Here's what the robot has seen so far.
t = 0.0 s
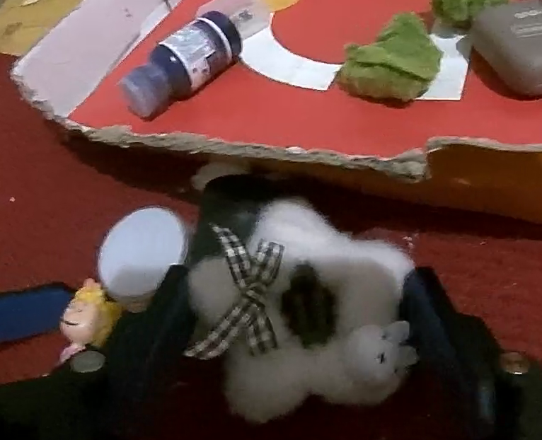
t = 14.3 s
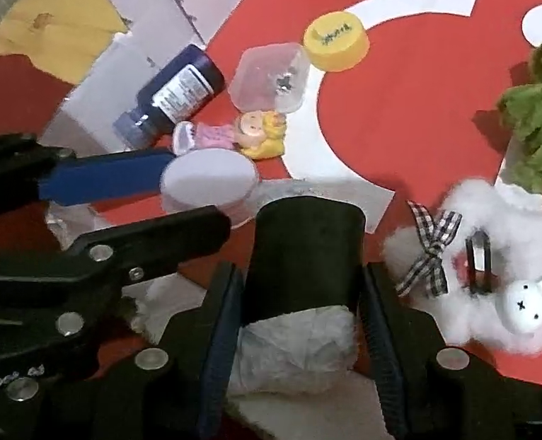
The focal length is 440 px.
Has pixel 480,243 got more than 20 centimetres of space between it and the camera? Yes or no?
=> No.
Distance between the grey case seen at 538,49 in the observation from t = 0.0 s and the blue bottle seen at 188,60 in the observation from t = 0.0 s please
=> 14.3 centimetres.
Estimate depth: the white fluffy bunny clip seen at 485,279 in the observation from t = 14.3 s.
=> 12.0 centimetres.
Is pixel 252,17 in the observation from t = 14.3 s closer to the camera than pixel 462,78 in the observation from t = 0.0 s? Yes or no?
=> No.
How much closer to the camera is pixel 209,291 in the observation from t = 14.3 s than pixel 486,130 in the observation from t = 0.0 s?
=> 3.1 centimetres.
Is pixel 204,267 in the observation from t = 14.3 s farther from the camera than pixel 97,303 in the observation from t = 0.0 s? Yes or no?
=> Yes.
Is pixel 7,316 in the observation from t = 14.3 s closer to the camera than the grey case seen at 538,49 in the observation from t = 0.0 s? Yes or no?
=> Yes.
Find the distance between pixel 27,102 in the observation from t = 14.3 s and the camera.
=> 30.7 centimetres.
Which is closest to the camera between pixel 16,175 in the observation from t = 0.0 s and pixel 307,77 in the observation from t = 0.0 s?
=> Pixel 307,77 in the observation from t = 0.0 s.
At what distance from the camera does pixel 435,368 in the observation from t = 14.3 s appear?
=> 7.7 centimetres.
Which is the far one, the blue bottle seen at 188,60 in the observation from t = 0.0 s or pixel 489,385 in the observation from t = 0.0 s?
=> The blue bottle seen at 188,60 in the observation from t = 0.0 s.
